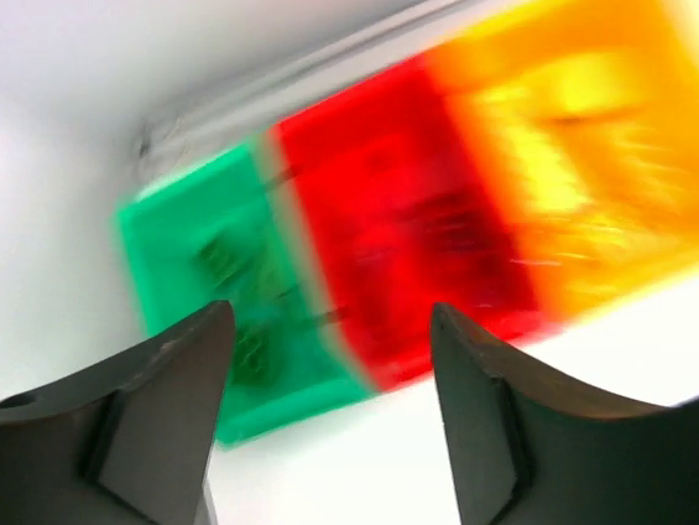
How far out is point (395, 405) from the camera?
341 millimetres

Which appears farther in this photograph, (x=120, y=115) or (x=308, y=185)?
(x=120, y=115)

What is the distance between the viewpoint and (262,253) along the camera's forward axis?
36.5 cm

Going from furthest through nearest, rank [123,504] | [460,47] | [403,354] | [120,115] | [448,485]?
[120,115] > [448,485] > [403,354] > [460,47] > [123,504]

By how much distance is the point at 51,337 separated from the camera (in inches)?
14.18

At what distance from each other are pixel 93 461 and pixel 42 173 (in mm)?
409

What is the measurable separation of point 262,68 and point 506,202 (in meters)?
0.256

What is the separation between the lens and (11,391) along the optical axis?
31.9 centimetres

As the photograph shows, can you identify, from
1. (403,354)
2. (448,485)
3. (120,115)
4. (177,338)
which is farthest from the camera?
(120,115)

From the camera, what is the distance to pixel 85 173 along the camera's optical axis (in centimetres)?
45.1

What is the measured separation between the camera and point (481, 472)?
0.092 metres

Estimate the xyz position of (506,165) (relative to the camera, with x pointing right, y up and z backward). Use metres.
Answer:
(0.089, 0.055, -0.273)

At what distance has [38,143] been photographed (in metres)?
0.408

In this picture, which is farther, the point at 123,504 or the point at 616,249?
the point at 616,249

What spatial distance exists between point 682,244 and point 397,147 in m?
0.187

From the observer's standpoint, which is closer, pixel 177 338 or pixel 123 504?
pixel 123 504

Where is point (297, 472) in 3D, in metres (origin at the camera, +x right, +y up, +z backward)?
(-0.039, -0.155, -0.358)

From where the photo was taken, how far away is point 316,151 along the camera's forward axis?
325 mm

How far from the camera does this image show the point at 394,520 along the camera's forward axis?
1.103 feet

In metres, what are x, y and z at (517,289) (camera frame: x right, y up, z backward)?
(0.102, -0.016, -0.292)

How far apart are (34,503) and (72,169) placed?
447 millimetres

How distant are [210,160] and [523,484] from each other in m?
0.281

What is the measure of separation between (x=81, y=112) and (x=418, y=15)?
1.010 feet
